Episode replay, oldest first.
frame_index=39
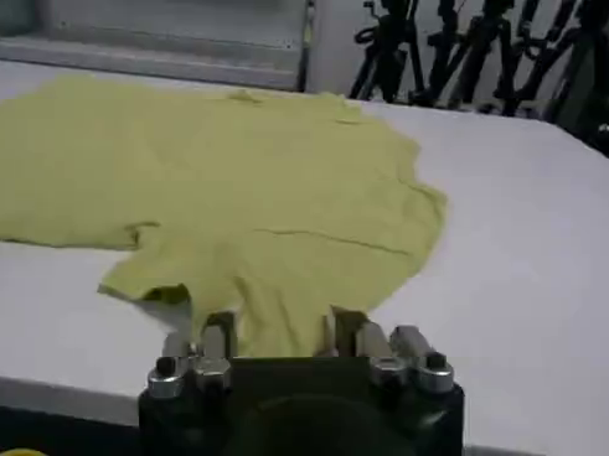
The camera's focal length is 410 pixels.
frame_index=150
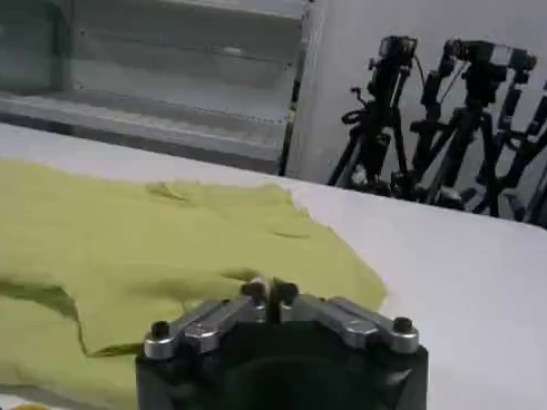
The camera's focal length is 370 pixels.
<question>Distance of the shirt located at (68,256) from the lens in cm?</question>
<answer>28.4 cm</answer>
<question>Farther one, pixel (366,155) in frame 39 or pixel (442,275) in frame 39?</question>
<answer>pixel (366,155) in frame 39</answer>
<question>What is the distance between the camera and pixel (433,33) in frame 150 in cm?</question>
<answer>137.9 cm</answer>
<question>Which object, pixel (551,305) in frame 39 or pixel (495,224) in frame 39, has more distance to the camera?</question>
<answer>pixel (495,224) in frame 39</answer>
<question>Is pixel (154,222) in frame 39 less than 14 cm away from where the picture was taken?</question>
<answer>no</answer>
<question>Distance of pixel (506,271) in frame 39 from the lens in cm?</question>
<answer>27.7 cm</answer>
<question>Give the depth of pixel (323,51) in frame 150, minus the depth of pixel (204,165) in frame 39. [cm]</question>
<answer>106.0 cm</answer>
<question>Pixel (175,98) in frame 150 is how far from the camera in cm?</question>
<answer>138.5 cm</answer>
